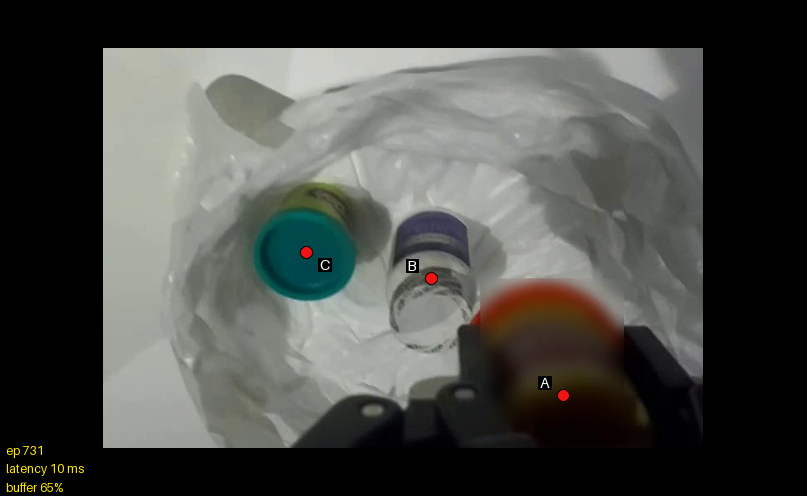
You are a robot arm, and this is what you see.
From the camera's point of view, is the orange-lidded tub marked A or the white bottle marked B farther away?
The white bottle.
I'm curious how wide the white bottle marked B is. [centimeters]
Around 4.2 cm.
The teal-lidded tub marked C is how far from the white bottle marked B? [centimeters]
Around 6.6 cm.
